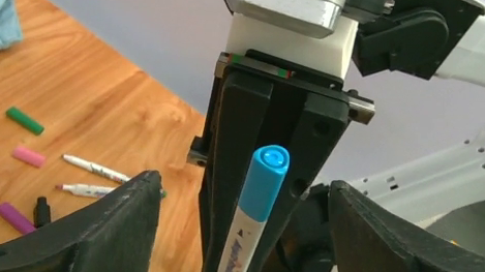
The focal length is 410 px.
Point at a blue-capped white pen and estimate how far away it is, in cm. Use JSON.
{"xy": [269, 167], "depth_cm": 13.1}
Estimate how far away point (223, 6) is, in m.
0.657
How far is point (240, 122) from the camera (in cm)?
18.6
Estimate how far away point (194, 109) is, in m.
0.747
